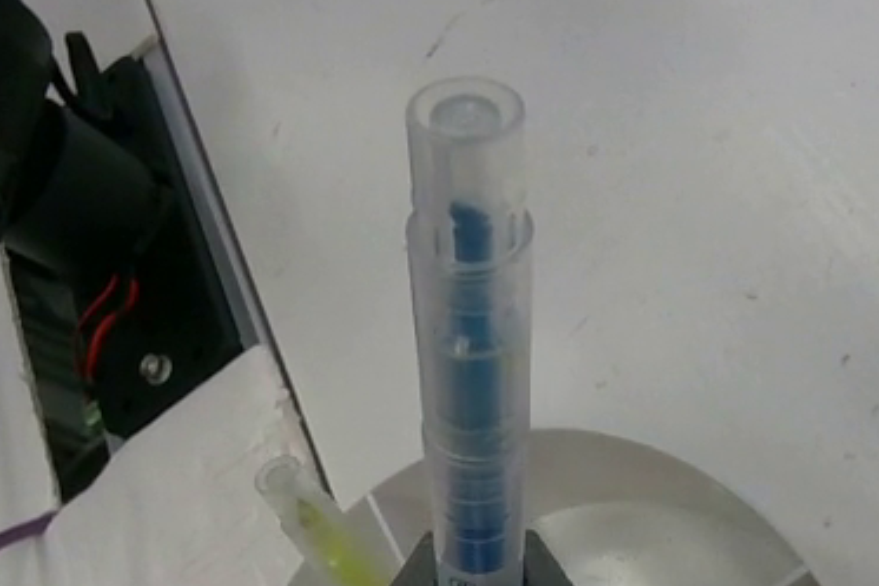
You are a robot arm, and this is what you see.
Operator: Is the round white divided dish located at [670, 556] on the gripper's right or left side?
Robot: Right.
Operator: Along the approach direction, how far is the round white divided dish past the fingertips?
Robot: 5.4 centimetres.
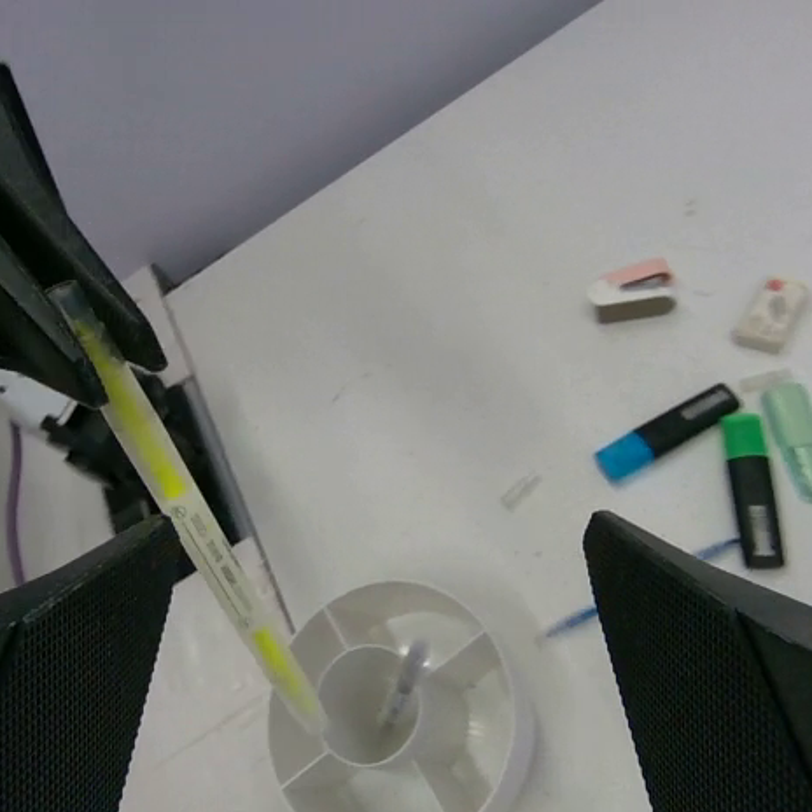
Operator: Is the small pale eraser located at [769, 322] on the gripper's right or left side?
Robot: Right.
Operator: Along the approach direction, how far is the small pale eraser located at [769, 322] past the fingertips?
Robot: 29.2 centimetres.
